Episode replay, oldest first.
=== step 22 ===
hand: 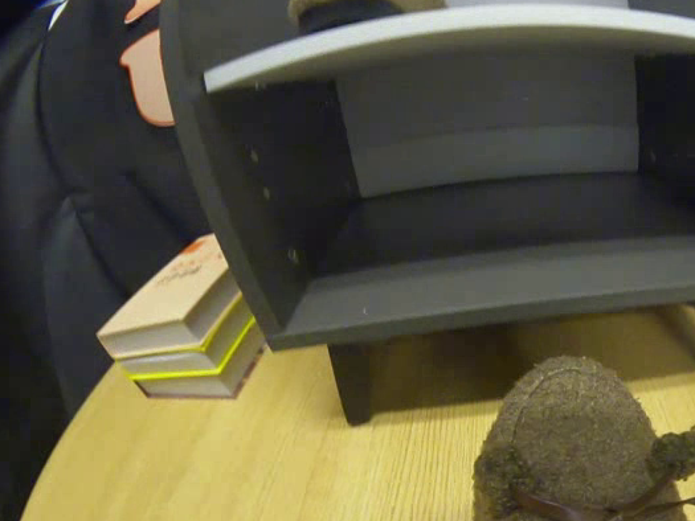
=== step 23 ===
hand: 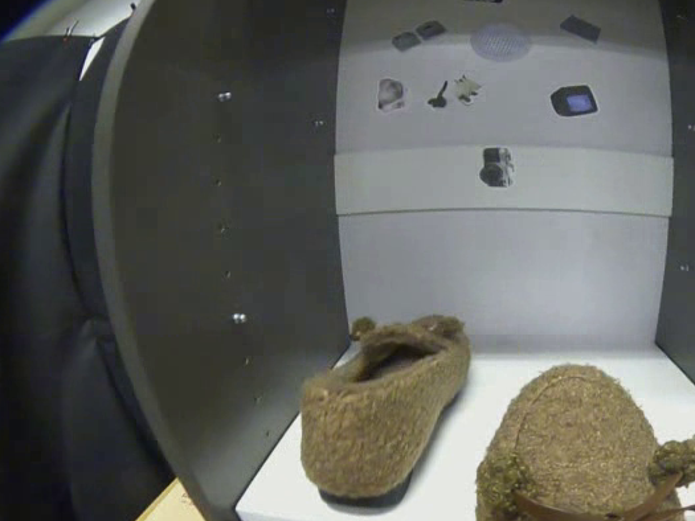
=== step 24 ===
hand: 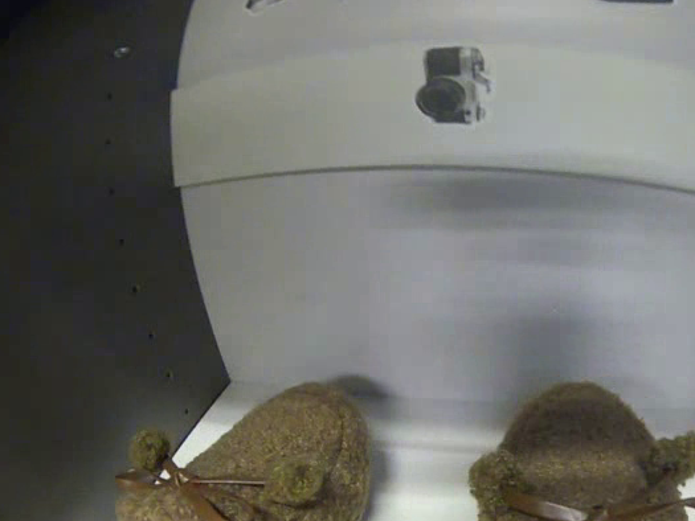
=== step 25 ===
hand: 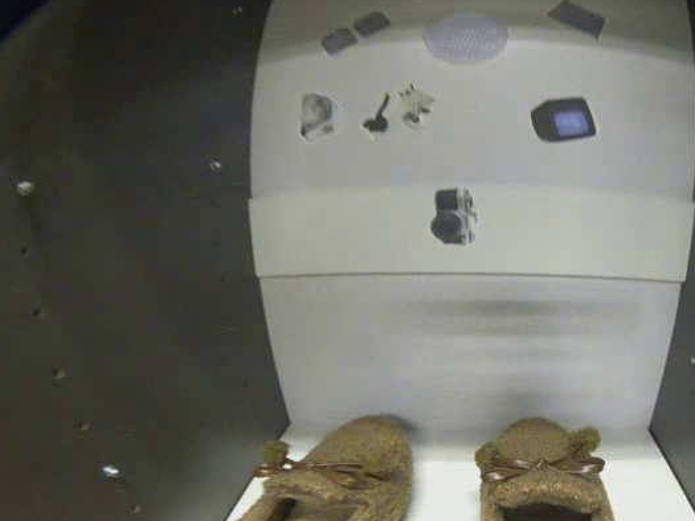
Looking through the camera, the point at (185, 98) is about 26.1 centimeters away.
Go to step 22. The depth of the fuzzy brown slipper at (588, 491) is 9.5 centimeters.
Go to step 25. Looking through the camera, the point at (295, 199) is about 34.2 centimeters away.
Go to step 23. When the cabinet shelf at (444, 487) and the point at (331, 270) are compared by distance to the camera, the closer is the cabinet shelf at (444, 487).
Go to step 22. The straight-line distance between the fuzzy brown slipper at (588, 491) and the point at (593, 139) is 42.7 centimeters.
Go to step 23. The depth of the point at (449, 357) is 27.4 centimeters.
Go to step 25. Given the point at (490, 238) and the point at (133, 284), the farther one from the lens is the point at (490, 238).
